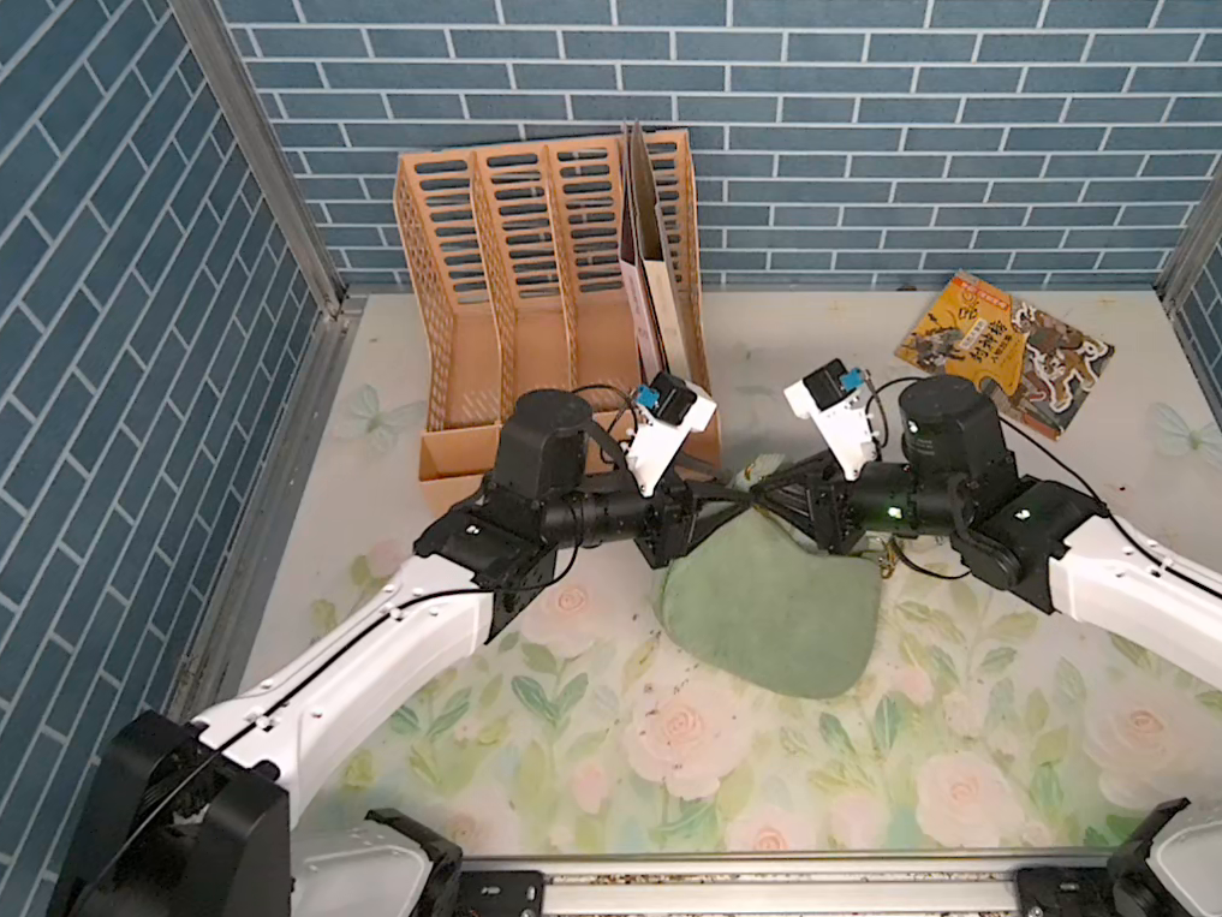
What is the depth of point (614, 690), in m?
0.879
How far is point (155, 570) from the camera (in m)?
0.888
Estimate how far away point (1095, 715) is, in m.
0.868
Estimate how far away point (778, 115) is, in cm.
105.1
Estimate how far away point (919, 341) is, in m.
1.164
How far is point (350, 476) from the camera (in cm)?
105.0
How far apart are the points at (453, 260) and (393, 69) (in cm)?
23.7
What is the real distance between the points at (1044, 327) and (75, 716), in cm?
112.5
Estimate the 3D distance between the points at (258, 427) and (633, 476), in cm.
63.7
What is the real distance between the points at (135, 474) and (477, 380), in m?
0.386
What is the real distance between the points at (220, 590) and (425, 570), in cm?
57.7
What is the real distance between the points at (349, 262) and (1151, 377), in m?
1.101
